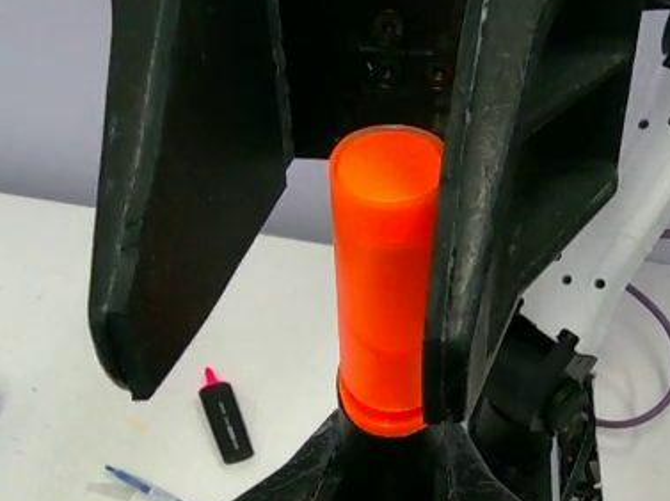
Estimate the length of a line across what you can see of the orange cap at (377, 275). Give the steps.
Physical size ≈ 4.5 cm
Edge pixels: (367, 431), (388, 126)
Size in pixels = sqrt((388 - 367)^2 + (431 - 126)^2) = 306 px
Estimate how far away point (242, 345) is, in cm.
64.3
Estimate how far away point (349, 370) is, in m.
0.104
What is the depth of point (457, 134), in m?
0.081
